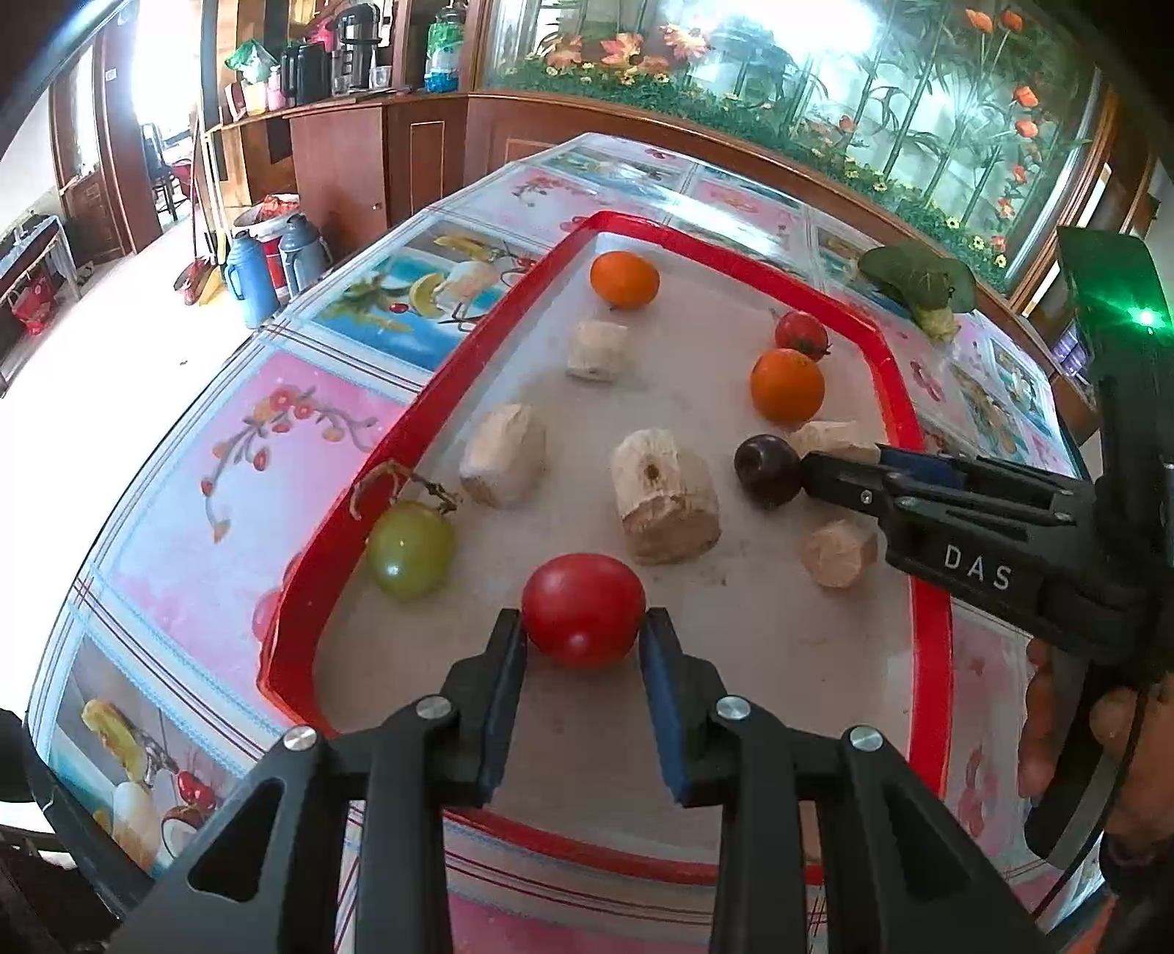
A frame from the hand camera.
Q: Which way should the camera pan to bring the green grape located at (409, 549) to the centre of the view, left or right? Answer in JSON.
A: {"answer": "left"}
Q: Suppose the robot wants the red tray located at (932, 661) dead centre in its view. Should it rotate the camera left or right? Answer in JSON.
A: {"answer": "right"}
